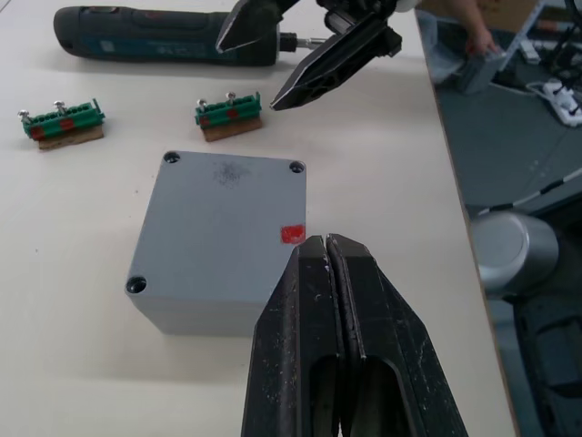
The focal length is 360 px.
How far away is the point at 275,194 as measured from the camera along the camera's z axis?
16.8 cm

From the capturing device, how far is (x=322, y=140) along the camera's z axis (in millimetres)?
266

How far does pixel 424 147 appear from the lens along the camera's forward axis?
27.5 centimetres

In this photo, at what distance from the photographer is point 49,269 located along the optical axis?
7.73 inches

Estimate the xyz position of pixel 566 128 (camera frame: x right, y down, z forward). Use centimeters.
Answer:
(106.9, -34.9, 137.5)

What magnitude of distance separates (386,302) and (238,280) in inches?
3.42

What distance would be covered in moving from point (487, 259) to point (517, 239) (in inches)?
1.30

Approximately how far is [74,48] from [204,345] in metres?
0.248

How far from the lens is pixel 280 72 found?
304 millimetres

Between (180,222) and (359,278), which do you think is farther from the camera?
(180,222)

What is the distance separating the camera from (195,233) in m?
0.153

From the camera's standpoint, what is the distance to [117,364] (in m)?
0.174

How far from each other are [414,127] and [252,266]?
201 millimetres

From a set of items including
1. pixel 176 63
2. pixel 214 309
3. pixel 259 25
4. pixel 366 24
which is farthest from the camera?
pixel 176 63

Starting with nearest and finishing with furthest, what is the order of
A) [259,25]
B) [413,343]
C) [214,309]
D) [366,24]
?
[413,343]
[214,309]
[366,24]
[259,25]

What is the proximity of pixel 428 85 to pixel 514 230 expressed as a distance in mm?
169

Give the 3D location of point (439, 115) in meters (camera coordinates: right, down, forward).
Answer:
(0.124, -0.087, 0.298)

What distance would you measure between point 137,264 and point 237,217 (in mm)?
46

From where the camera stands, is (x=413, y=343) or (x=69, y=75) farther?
(x=69, y=75)

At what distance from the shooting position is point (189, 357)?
0.178 meters

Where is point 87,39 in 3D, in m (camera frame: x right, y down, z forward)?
(-0.155, -0.135, 0.267)

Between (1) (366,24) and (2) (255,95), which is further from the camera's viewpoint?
(2) (255,95)

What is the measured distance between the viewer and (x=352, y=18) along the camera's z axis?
0.208m
